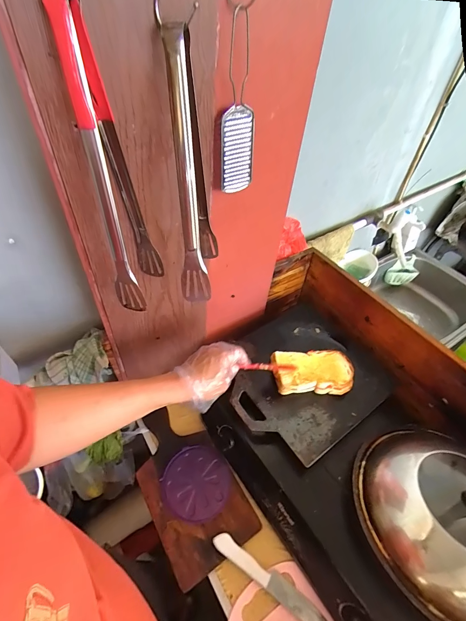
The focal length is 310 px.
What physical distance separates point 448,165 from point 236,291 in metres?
0.962

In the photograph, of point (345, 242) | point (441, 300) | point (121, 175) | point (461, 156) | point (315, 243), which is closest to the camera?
point (121, 175)

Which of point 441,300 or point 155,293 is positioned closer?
point 155,293

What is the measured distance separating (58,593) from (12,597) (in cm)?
3.8

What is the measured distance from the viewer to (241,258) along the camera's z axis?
25.11 inches

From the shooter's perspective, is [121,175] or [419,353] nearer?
[121,175]

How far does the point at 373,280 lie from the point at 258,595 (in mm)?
1067

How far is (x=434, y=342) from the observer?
24.57 inches

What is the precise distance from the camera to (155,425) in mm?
745

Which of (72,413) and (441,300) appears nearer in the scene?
(72,413)

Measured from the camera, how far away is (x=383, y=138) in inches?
32.09

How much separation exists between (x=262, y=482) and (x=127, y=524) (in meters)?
0.611

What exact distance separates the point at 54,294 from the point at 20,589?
505 mm

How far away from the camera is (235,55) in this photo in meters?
0.351

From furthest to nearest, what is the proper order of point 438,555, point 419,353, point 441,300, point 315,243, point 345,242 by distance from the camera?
point 441,300, point 345,242, point 315,243, point 419,353, point 438,555

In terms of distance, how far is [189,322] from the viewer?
26.93 inches

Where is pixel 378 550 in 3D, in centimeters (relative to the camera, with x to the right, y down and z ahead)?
(22.7, 37.3, 48.8)

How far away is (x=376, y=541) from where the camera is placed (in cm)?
49.4

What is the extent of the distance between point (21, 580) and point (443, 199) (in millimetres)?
1591

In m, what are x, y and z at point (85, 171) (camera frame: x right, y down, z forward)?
(-0.181, -0.171, 0.378)

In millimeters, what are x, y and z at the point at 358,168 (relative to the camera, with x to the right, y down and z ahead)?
(339, -385, 833)

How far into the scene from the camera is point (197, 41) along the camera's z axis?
0.316 m

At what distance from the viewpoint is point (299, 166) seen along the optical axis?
2.252 ft
